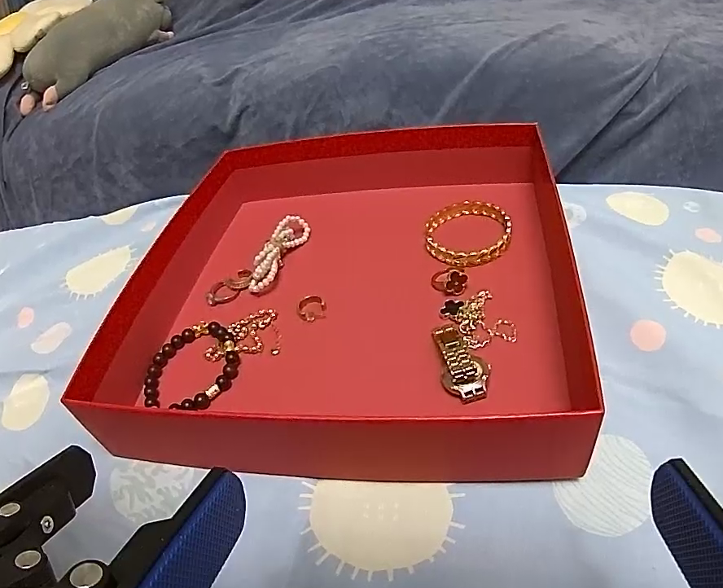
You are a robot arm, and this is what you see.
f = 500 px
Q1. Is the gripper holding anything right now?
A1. No, the gripper's jaws are open and not holding anything.

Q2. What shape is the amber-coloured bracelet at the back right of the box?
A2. It is a round ring.

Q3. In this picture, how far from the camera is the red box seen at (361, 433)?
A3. 7.0 inches

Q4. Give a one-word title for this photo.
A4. Jewelry

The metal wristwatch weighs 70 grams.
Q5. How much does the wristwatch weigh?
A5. The wristwatch weighs 70 grams.

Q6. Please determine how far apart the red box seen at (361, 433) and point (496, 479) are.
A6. 2.4 inches

